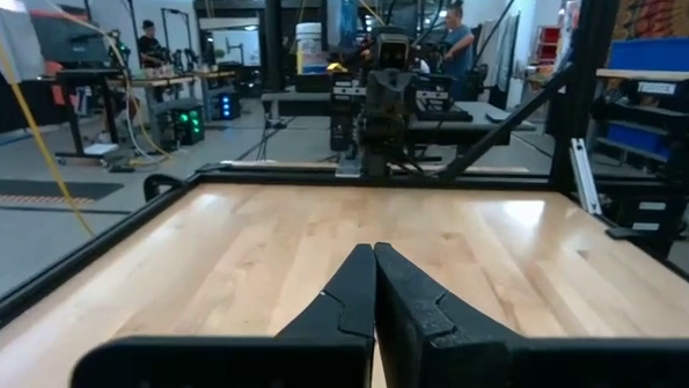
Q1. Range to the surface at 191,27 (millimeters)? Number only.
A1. 4974

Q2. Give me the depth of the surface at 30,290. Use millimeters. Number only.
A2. 381

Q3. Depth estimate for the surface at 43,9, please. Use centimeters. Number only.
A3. 385.5

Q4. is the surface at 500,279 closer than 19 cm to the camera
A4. No

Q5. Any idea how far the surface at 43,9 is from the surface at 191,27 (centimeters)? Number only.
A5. 159.2

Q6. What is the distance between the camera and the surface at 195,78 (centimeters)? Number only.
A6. 489.3

